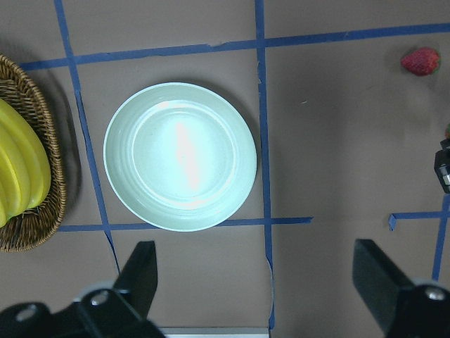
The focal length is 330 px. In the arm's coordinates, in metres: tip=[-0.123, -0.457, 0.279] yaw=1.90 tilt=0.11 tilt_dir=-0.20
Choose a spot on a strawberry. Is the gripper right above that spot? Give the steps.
Strawberry: pixel (422, 63)
Spot straight below the gripper: (256, 133)
Gap right in the picture ≈ 0.183 m
Gap up in the picture ≈ 0.083 m
Picture right, in the arm's axes = (cos(yaw), sin(yaw)) = (cos(1.90), sin(1.90)) = (-0.323, 0.946)
Picture up, in the arm's axes = (-sin(yaw), cos(yaw)) = (-0.946, -0.323)
Move = gap right × picture right + gap up × picture up = 0.183 × (-0.323, 0.946) + 0.083 × (-0.946, -0.323) = (-0.138, 0.146) m
New position = tip + move = (-0.123, -0.457) + (-0.138, 0.146) = (-0.261, -0.311) m
Distance to move = √((-0.138)² + 0.146²) = 0.201 m
Lined up (within 0.02 m)? 0.201 ≥ 0.02, so no
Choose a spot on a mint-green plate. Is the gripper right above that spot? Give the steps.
Mint-green plate: pixel (180, 153)
Spot straight below the gripper: (256, 133)
Gap right in the picture ≈ -0.100 m
Gap up in the picture ≈ -0.024 m
Picture right, in the arm's axes = (cos(yaw), sin(yaw)) = (cos(1.90), sin(1.90)) = (-0.323, 0.946)
Picture up, in the arm's axes = (-sin(yaw), cos(yaw)) = (-0.946, -0.323)
Move = gap right × picture right + gap up × picture up = -0.100 × (-0.323, 0.946) + (-0.024) × (-0.946, -0.323) = (0.055, -0.087) m
New position = tip + move = (-0.123, -0.457) + (0.055, -0.087) = (-0.068, -0.544) m
Distance to move = √(0.055² + (-0.087)²) = 0.103 m
Lined up (within 0.02 m)? 0.103 ≥ 0.02, so no
